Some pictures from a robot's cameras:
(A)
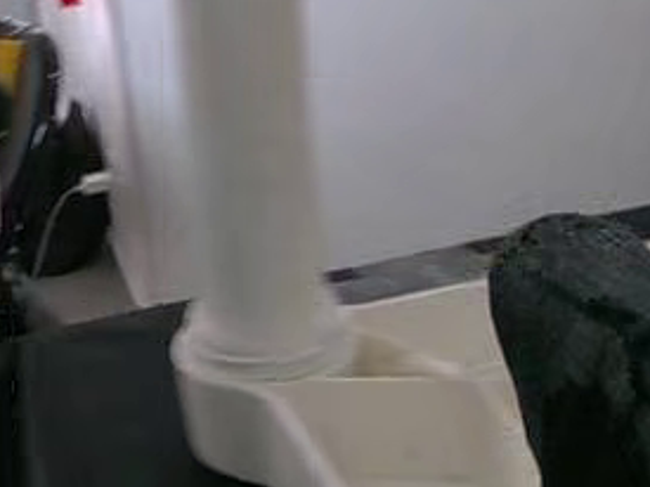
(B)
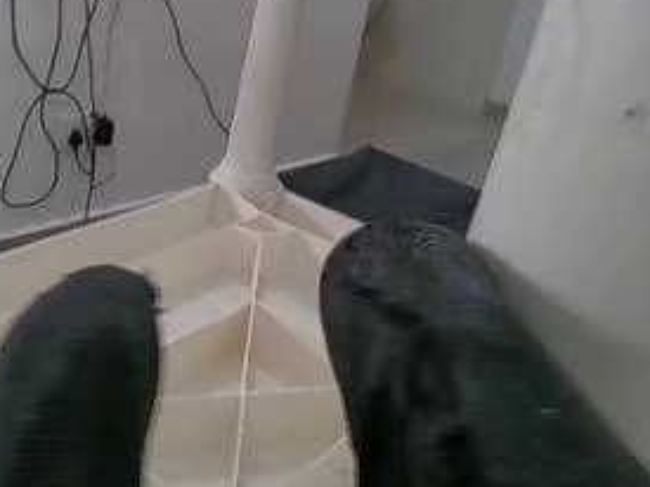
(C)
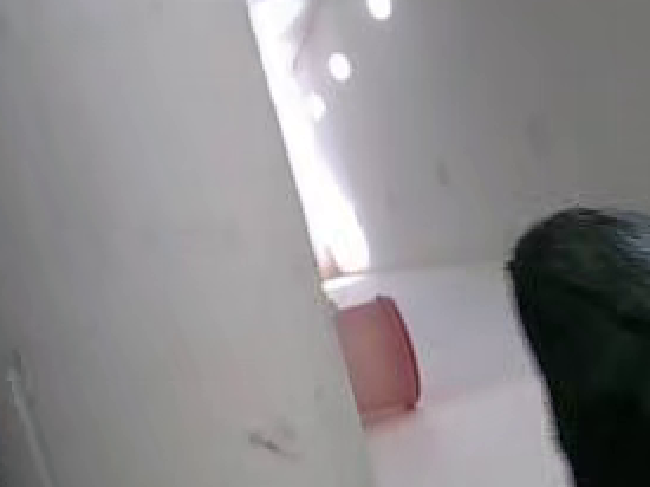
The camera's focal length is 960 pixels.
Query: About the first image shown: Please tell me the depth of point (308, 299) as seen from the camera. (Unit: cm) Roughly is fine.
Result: 32
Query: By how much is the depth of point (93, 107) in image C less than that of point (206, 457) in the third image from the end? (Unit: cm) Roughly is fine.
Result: 24
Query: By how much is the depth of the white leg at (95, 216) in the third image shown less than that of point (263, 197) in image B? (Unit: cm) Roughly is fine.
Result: 59
